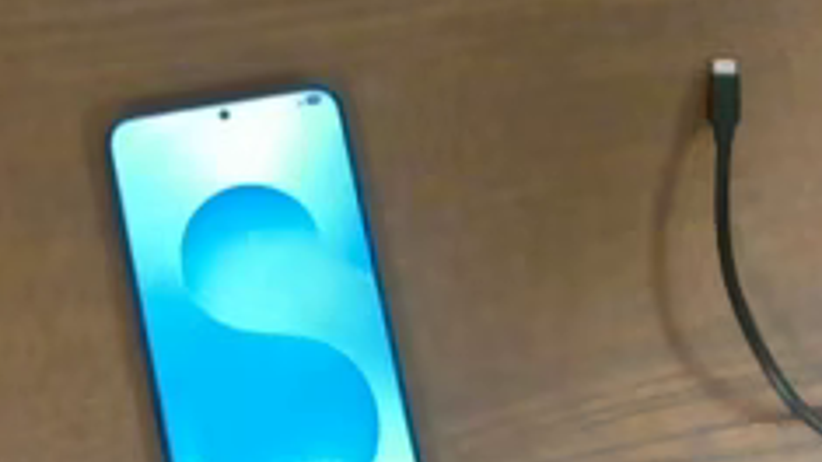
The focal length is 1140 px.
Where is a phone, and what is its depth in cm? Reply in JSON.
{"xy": [281, 407], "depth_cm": 34.5}
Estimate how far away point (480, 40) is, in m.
0.385
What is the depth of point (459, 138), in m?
0.378
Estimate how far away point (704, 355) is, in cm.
38.4
